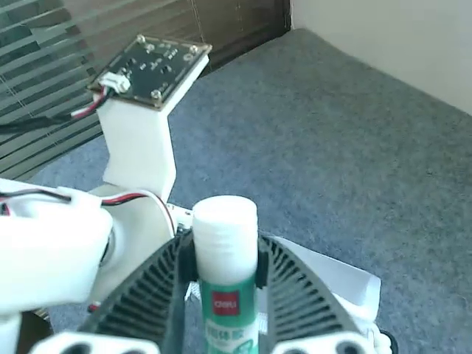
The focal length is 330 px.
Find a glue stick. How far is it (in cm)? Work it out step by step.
Location: (225, 219)
Opposite edges: (199, 274), (255, 274)
Size in the image = 255 - 199 = 56 px
True size ≈ 2.0 cm
Distance = focal length · true size / size in the image = 330 · 2.0 / 56 = 11.8 cm
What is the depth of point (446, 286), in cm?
33.9
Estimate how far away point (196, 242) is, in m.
0.115
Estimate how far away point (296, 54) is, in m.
0.650
